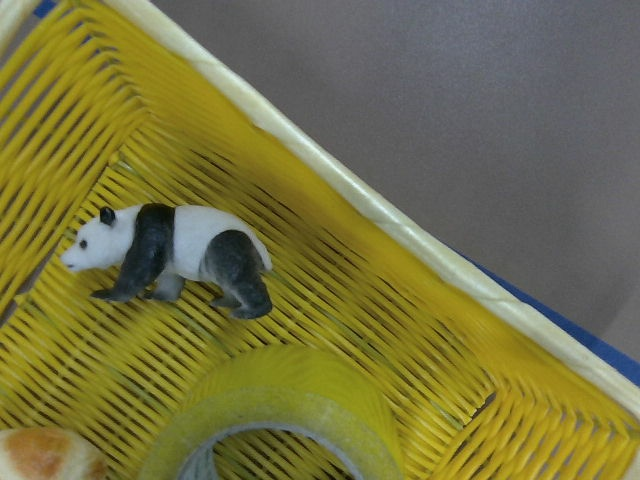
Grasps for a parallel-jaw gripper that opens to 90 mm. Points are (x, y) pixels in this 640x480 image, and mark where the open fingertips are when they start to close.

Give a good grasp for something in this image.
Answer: [[127, 321], [249, 186]]

